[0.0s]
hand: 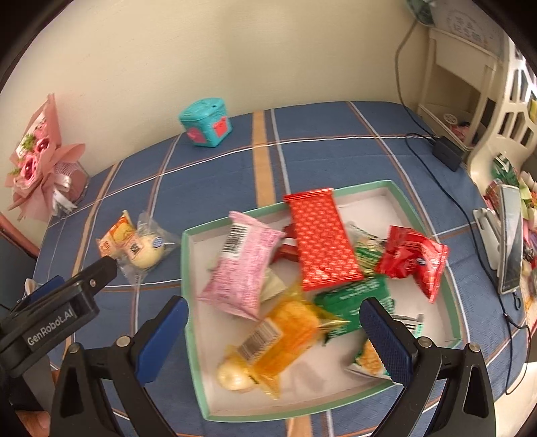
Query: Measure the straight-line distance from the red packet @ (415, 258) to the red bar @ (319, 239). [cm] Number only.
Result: 10.5
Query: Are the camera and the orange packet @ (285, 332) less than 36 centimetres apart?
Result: yep
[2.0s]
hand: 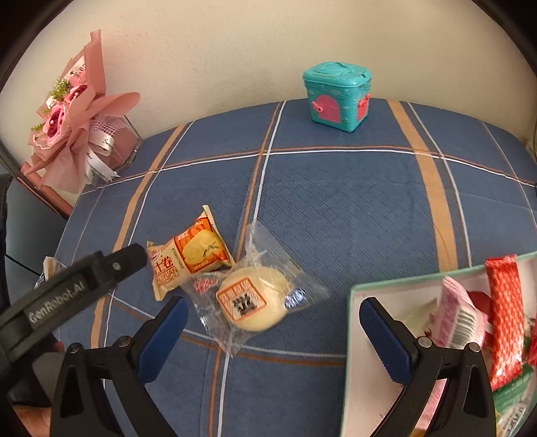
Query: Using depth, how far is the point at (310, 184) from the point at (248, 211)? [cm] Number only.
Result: 7.3
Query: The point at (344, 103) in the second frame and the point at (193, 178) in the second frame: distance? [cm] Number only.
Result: 22.8
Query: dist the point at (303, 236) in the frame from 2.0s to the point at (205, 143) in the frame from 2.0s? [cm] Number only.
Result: 24.2
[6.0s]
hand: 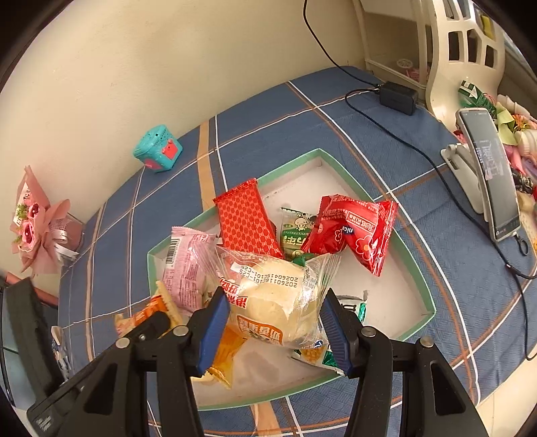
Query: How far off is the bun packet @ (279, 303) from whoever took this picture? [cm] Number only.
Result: 10.1
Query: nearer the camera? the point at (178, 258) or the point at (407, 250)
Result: point at (407, 250)
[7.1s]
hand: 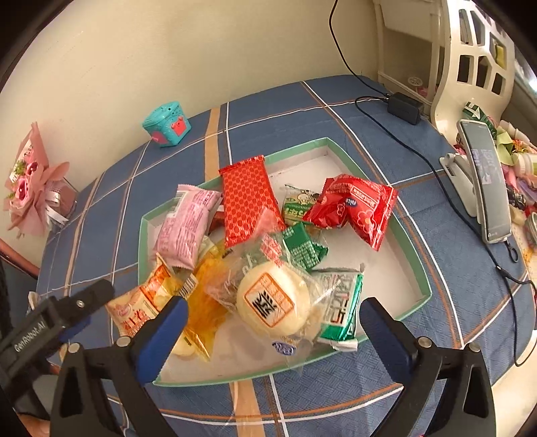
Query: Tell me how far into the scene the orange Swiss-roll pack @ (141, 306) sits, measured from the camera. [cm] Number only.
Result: 16.2
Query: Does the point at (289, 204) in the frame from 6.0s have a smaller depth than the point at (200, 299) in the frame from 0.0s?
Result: nope
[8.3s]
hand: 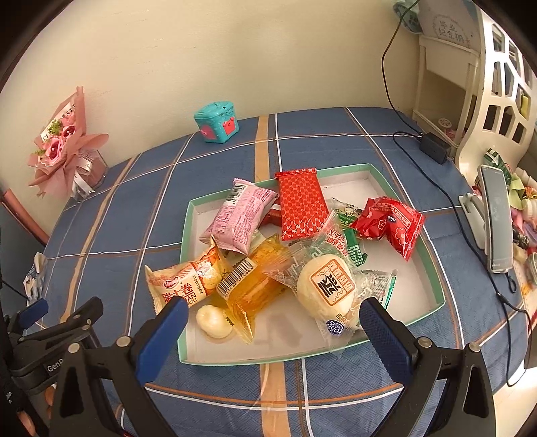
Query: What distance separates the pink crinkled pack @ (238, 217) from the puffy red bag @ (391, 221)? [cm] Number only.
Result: 16.6
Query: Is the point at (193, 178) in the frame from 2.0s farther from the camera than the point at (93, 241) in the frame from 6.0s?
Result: nope
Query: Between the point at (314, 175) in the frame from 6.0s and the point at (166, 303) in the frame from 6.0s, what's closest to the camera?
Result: point at (166, 303) in the frame from 6.0s
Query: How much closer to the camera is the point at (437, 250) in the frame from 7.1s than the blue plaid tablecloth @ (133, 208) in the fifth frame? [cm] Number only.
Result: 18.8
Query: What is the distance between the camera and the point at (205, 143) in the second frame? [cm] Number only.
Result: 30.9
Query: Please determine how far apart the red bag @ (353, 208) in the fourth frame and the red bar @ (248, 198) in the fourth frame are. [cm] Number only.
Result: 10.6
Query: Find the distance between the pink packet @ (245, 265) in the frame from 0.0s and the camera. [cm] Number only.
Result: 18.7
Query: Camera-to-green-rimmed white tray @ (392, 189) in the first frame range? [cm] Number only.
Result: 24.2
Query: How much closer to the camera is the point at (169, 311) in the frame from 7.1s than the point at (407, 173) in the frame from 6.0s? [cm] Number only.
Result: 13.1
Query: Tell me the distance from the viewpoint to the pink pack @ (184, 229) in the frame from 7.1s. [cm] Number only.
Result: 19.9
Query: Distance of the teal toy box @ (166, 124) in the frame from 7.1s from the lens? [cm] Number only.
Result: 34.2
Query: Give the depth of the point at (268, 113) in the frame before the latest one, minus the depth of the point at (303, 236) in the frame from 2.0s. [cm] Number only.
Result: 16.1
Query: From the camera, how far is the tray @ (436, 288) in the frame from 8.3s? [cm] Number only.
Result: 17.1
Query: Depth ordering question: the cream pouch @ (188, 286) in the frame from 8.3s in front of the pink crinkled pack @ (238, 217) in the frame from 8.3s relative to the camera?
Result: yep
